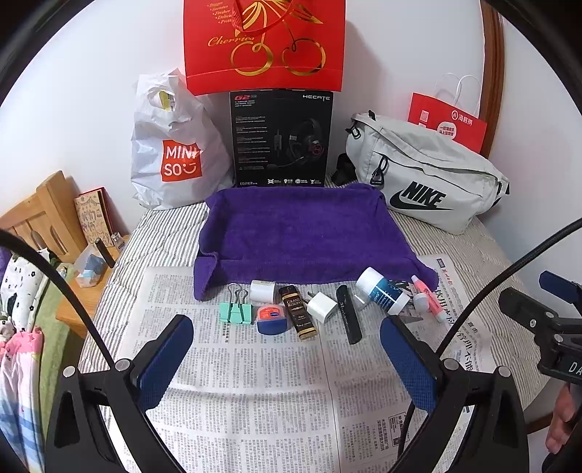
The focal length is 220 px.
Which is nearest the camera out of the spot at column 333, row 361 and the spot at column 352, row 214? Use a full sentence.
Comparing the spot at column 333, row 361 and the spot at column 352, row 214, the smaller distance from the camera belongs to the spot at column 333, row 361.
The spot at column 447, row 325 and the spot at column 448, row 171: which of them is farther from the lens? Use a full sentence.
Comparing how far the spot at column 447, row 325 and the spot at column 448, row 171 are from the camera, the farther is the spot at column 448, row 171.
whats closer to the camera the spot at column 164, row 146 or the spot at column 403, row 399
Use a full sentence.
Measured from the camera, the closer of the spot at column 164, row 146 and the spot at column 403, row 399 is the spot at column 403, row 399.
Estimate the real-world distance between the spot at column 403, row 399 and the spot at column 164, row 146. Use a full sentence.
The distance of the spot at column 403, row 399 from the spot at column 164, row 146 is about 0.559 metres.
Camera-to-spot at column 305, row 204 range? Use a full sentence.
From the viewpoint of this photo, the spot at column 305, row 204 is 0.452 metres away.
